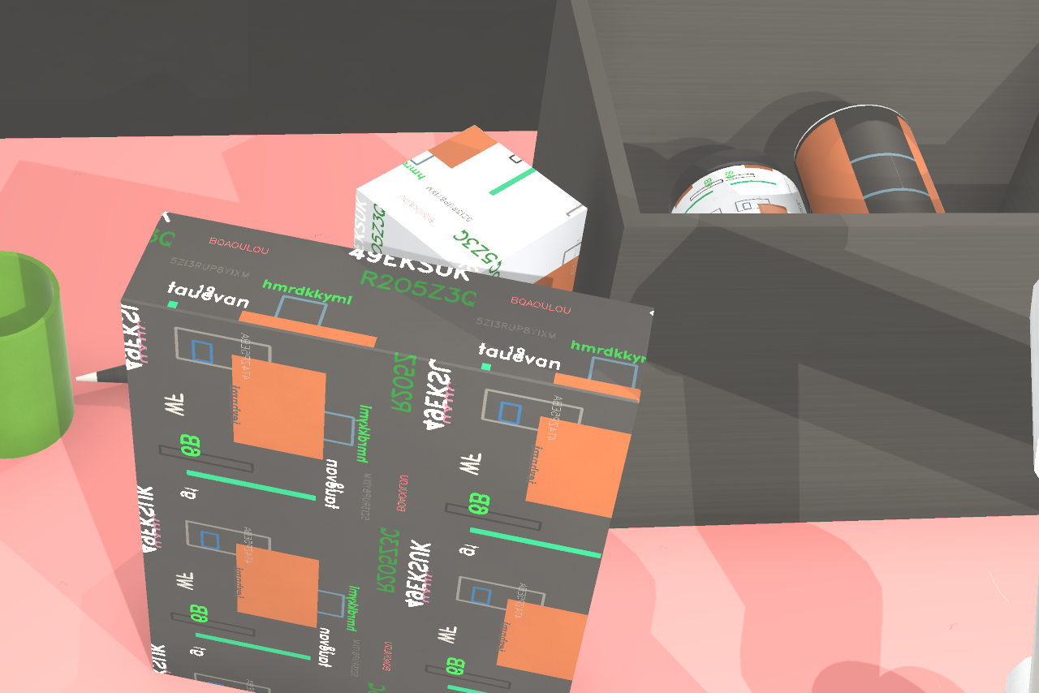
What depth does the camera see the box seen at x=369, y=464 at? (Unit: centimeters) around 68 cm
What depth does the camera see the spot at pixel x=21, y=167 at? (Unit: centimeters) around 105 cm
What depth does the camera see the spot at pixel x=587, y=630 at? (Unit: centimeters) around 86 cm
What depth does the camera see the spot at pixel x=416, y=414 at? (Unit: centimeters) around 65 cm
What depth does the camera see the spot at pixel x=49, y=255 at? (Unit: centimeters) around 100 cm
What depth does the camera see the spot at pixel x=135, y=290 at? (Unit: centimeters) around 64 cm
depth from camera for the spot at pixel x=258, y=524
(Unit: centimeters) around 72 cm
